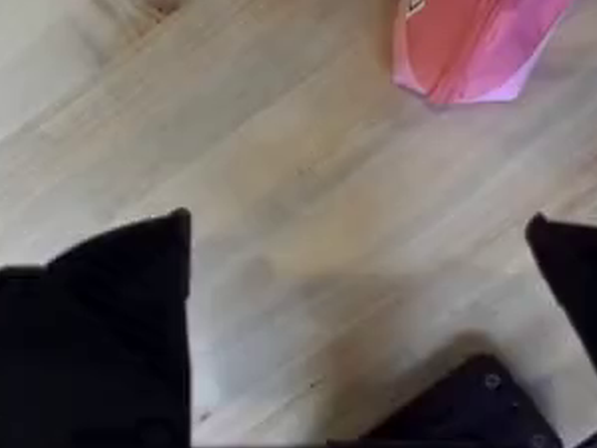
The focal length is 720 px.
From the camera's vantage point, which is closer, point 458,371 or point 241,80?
point 458,371

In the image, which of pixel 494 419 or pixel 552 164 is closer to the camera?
pixel 494 419

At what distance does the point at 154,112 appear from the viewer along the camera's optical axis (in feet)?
1.541

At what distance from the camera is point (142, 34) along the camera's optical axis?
476mm

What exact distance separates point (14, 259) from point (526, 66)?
33.9 centimetres

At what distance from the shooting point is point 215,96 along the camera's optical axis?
1.542ft

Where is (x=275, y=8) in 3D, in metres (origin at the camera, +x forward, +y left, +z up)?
(0.476, 0.015, 0.141)

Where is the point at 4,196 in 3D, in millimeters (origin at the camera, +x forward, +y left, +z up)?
(466, 197, 18)

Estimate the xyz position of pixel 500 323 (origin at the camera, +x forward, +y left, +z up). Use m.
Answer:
(0.451, -0.117, -0.058)

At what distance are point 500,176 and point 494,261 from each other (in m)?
0.052

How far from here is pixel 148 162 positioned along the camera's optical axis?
466 mm

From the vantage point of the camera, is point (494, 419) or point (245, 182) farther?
point (245, 182)

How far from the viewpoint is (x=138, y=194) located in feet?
1.524

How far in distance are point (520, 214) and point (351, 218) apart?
0.325 ft

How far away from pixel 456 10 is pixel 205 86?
6.36 inches

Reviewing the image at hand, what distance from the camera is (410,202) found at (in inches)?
18.12

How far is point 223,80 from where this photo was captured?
471 millimetres

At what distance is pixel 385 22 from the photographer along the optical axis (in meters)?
0.473

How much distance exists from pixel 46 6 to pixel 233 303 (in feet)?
0.793

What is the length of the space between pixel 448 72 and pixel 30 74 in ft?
0.892

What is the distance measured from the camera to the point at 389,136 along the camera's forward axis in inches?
18.31
